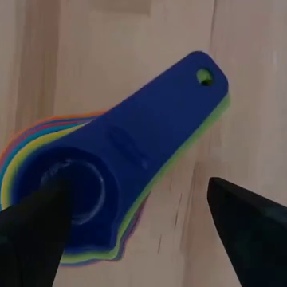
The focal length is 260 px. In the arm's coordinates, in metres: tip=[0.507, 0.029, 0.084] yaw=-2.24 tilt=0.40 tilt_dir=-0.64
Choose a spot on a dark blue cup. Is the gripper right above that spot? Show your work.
Dark blue cup: at (138, 136)
Going straight down, the gripper lands at: (145, 187)
Error right in the picture ≈ -0.003 m
Error up in the picture ≈ 0.025 m
Picture right, in the arm's axes = (cos(yaw), sin(yaw)) = (cos(-2.24), sin(-2.24)) = (-0.620, -0.784)
Picture up, in the arm's axes = (-sin(yaw), cos(yaw)) = (0.784, -0.620)
Move = error right × picture right + error up × picture up = -0.003 × (-0.620, -0.784) + 0.025 × (0.784, -0.620) = (0.021, -0.013) m
New position = tip + move = (0.507, 0.029) + (0.021, -0.013) = (0.528, 0.016) m
Distance to move = √(0.021² + (-0.013)²) = 0.025 m
Lined up (within 0.02 m)? 0.025 ≥ 0.02, so no
